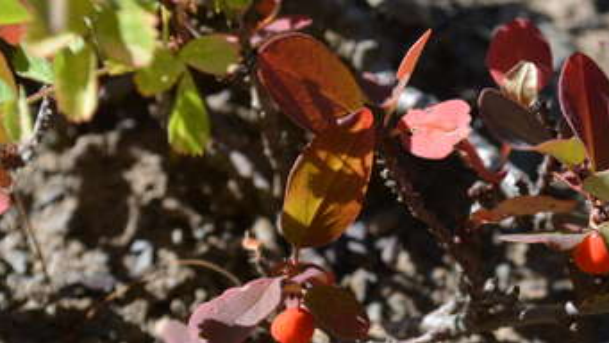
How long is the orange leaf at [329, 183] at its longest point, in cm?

About 2.6cm, I think.

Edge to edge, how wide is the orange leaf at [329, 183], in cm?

Around 1.3cm, I'd say.

